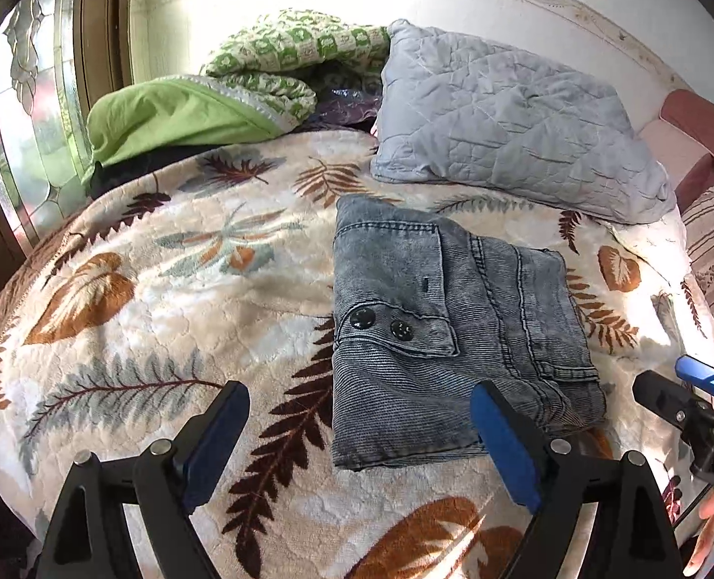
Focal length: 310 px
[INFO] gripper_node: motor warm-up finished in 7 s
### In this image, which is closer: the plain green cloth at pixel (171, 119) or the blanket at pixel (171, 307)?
the blanket

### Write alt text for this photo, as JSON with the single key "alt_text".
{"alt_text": "A folded grey denim garment lies on a leaf-patterned bed cover, with black and blue gripper fingers in front and a grey quilted pillow behind."}

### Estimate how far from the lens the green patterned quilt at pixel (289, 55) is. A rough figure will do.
42 centimetres

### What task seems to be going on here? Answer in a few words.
Folding or handling clothing

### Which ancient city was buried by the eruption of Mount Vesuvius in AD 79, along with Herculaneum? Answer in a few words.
Pompeii

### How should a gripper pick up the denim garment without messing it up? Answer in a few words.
Grip all its layers together, gently

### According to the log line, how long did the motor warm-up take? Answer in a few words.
7 s

